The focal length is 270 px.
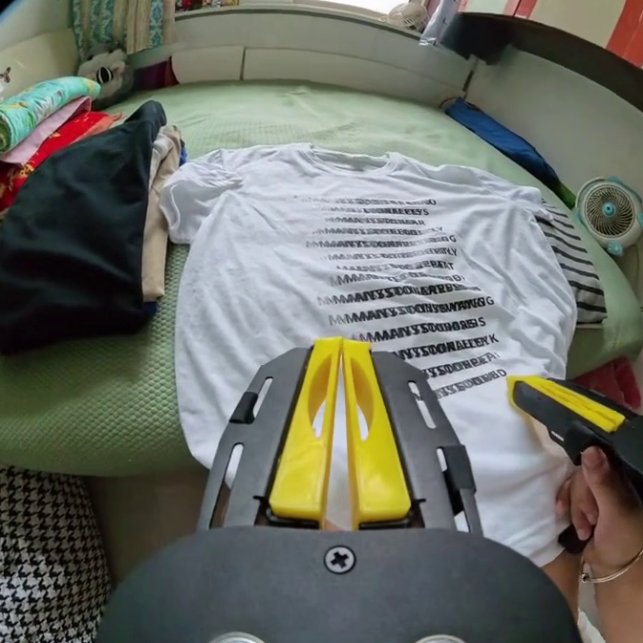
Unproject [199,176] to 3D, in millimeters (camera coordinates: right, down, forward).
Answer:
(-203, -242, 388)

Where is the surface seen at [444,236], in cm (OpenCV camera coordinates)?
(21.3, -15.5, 43.2)

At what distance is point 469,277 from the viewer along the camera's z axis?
393mm

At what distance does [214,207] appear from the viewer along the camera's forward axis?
408 millimetres

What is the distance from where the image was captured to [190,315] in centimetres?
30.6

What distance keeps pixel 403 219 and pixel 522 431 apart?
1.292 feet

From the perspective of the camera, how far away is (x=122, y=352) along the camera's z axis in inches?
10.97

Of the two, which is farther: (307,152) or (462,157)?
(462,157)

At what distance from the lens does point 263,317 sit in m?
0.319

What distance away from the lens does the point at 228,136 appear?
59.0 centimetres

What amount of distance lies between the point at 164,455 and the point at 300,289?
0.262 metres

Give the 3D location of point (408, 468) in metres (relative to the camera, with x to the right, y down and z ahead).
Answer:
(0.024, 0.041, 0.065)

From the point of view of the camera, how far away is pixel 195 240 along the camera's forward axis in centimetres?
36.2

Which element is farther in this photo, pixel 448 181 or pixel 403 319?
pixel 448 181

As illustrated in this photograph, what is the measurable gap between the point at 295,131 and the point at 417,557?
85.4cm

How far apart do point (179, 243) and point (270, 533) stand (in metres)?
0.414

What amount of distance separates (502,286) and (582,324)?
0.230m

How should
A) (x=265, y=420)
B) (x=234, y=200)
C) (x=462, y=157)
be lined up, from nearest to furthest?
(x=265, y=420) → (x=234, y=200) → (x=462, y=157)

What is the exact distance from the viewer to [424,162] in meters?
0.649

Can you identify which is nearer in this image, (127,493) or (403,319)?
(403,319)

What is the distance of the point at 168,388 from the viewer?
0.887ft

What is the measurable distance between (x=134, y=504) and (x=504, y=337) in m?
0.943

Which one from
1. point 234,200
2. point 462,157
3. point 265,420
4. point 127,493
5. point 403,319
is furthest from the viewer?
point 462,157
